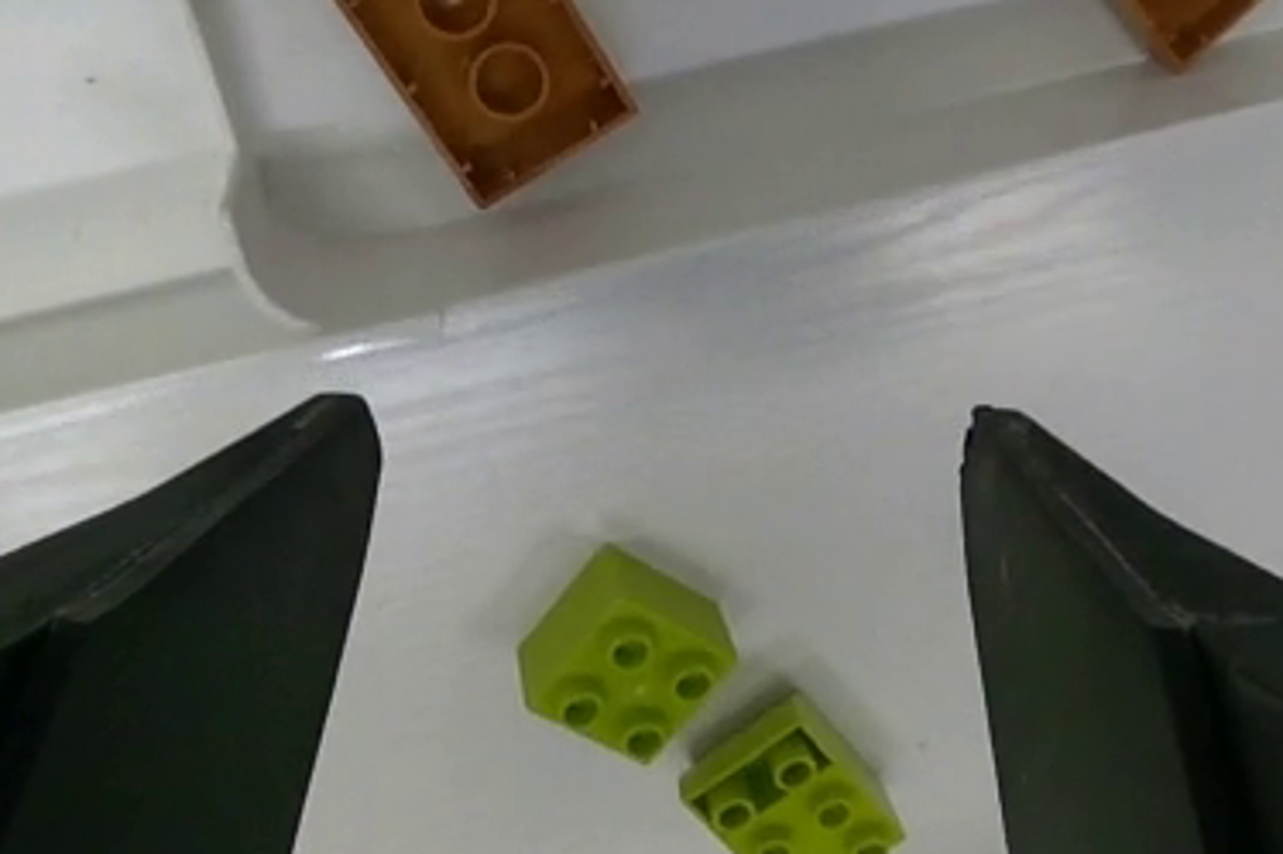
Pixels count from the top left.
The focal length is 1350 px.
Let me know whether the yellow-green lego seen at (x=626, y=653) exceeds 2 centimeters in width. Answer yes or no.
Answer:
Yes
